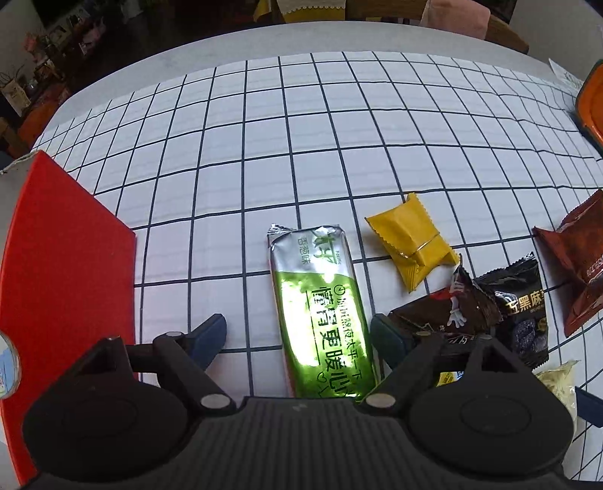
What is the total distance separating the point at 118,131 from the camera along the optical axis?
246 millimetres

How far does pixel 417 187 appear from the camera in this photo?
19.4 centimetres

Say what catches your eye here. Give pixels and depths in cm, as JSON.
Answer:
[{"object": "red box", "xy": [64, 271], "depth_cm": 10.7}, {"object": "long green snack bar", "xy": [320, 309], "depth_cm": 14.5}]

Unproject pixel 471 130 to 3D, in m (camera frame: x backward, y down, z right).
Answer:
(-0.217, -0.116, 0.167)

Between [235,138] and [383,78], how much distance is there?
0.17 metres

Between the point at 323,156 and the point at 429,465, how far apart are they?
0.21m

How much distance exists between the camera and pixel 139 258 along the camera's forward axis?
18.4 cm

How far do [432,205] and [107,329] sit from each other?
0.23 meters

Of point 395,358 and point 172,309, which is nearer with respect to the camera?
point 395,358

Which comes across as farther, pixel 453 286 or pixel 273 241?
pixel 273 241

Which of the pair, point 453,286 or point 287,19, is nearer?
point 453,286

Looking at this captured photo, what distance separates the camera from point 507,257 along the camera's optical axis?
16.9 cm

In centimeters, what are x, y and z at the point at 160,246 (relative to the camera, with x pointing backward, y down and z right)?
(-18.7, -0.3, -10.0)

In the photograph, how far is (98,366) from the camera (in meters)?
0.07

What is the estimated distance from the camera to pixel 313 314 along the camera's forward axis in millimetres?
144

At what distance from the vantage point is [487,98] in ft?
0.79

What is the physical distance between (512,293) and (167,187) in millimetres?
256

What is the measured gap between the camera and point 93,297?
12.8 cm
